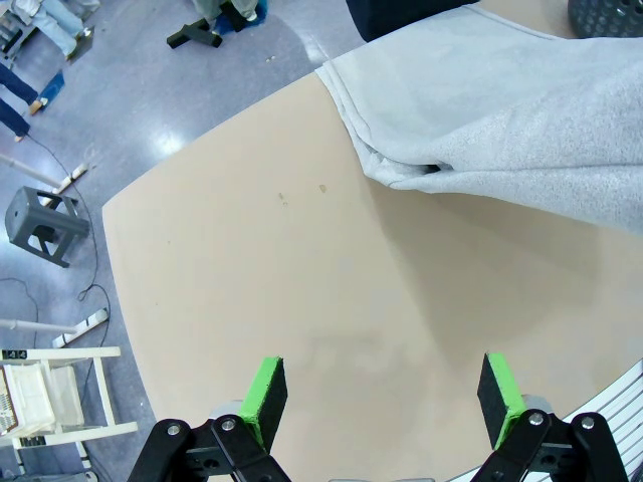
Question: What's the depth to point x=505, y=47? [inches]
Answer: 17.3 in

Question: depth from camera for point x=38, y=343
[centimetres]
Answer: 170.5 cm

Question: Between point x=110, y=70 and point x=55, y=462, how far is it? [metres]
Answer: 2.598 m

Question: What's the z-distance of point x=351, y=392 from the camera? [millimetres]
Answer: 407 mm

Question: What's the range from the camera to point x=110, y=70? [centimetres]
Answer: 200.4 cm

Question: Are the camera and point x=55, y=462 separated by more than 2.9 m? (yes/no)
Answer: no

